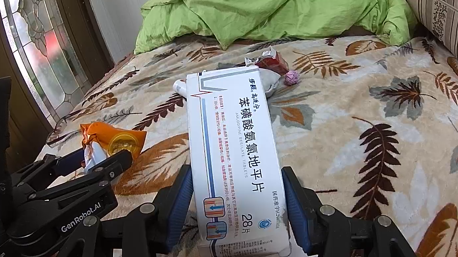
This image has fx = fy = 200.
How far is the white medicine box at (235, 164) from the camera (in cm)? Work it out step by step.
Real size ≈ 4.9 cm
Endpoints: (191, 169), (278, 160)
Apparent size = sqrt((278 - 191)^2 + (169 - 160)^2) = 87 px
Depth = focal length * real size / apparent size = 200 * 4.9 / 87 = 11.3 cm
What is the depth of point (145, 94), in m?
0.467
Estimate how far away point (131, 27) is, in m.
1.028
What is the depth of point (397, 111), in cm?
25.5
